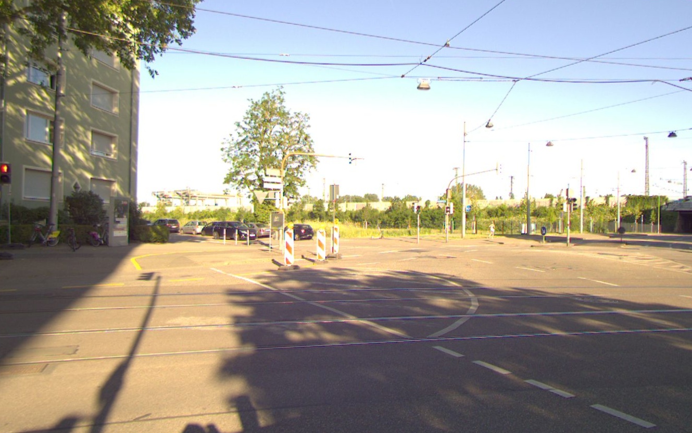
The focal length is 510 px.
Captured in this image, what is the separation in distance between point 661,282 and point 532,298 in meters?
5.34

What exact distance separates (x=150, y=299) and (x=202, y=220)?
49627mm

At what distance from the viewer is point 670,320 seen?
26.3 ft

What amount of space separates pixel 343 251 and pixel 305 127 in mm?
34563

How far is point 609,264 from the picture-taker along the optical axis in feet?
56.3

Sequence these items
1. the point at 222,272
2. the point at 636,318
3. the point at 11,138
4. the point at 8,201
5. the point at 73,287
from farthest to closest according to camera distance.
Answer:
the point at 11,138 → the point at 8,201 → the point at 222,272 → the point at 73,287 → the point at 636,318

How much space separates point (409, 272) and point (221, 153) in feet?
161

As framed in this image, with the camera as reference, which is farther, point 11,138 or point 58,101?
point 58,101

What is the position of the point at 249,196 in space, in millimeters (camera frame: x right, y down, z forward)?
(-11801, -2340, 62380)

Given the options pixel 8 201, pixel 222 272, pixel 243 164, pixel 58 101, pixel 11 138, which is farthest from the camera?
pixel 243 164

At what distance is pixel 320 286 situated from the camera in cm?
1129

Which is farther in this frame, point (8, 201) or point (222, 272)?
point (8, 201)

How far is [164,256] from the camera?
18.1 metres

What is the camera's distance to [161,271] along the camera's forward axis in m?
14.3

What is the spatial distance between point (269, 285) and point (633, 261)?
563 inches

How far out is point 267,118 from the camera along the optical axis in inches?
2185

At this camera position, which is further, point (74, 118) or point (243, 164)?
point (243, 164)

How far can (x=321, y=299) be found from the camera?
373 inches

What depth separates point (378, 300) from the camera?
31.1 ft

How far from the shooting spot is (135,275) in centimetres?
1306

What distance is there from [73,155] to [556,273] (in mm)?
27441

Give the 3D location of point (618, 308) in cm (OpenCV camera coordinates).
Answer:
(477, 154, 909)

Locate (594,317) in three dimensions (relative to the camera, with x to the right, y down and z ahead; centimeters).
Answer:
(398, 155, 830)
